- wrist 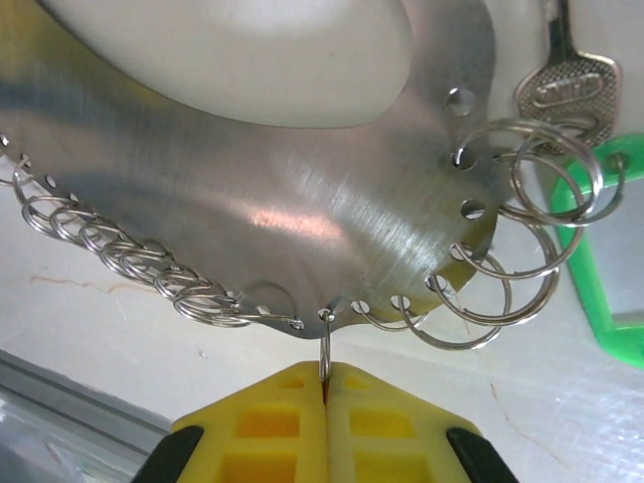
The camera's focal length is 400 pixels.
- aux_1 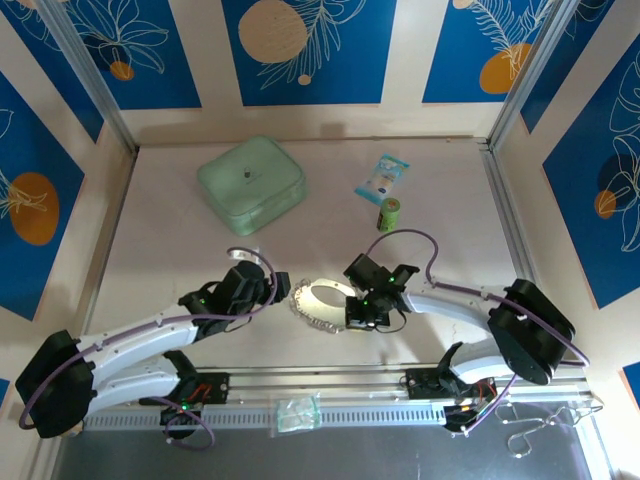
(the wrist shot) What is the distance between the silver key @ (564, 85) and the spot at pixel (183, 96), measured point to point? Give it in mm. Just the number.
77
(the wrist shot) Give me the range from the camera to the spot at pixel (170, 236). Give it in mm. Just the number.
105
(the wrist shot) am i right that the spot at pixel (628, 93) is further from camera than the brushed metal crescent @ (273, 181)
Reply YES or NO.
NO
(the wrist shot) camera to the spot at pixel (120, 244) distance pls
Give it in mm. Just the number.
112
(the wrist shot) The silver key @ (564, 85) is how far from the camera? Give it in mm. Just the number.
62
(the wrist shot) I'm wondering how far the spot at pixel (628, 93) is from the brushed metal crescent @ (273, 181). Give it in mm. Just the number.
64
